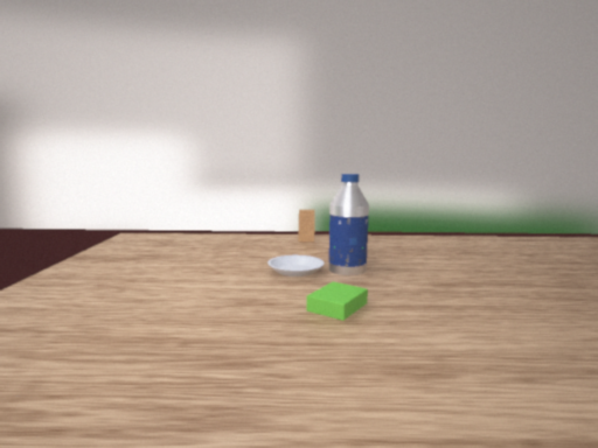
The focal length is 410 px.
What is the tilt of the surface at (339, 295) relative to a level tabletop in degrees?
0°

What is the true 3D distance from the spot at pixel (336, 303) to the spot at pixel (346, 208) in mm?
205 millimeters

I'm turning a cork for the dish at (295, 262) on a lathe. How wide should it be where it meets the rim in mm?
89 millimeters

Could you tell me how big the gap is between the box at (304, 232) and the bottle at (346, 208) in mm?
187 millimeters

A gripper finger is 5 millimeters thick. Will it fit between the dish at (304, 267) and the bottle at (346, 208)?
yes

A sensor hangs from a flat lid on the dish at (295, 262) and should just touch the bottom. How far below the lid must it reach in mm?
13 millimeters

